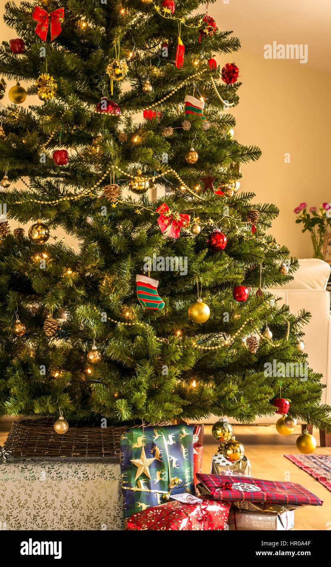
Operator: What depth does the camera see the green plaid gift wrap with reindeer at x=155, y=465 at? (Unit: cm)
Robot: Looks like 182.1 cm.
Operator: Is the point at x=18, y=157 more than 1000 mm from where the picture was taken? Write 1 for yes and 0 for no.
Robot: 1
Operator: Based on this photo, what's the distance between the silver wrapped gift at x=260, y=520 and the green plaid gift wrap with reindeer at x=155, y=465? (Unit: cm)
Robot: Straight line: 31.2 cm.
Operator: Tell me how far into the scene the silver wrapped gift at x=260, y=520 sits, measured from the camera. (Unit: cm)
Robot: Estimated at 184.2 cm.
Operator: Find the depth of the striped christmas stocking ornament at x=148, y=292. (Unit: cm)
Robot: I'd say 184.6 cm.
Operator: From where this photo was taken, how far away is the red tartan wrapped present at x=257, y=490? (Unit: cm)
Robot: 185.3 cm.
